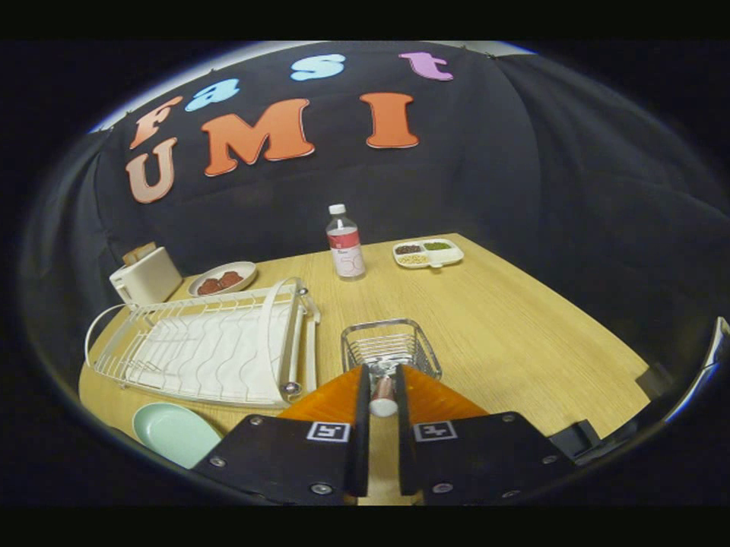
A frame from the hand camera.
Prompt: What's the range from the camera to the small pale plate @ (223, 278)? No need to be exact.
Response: About 60cm from the camera.

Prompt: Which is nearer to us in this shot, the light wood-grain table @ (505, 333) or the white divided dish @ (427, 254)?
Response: the light wood-grain table

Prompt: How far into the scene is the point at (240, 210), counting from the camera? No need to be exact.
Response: Depth: 67cm.

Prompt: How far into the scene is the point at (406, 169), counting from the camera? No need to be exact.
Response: That's 65cm.

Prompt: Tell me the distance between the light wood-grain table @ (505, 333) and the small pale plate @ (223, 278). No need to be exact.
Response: Looks like 66cm.

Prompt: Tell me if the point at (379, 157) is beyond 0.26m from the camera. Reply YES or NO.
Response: YES

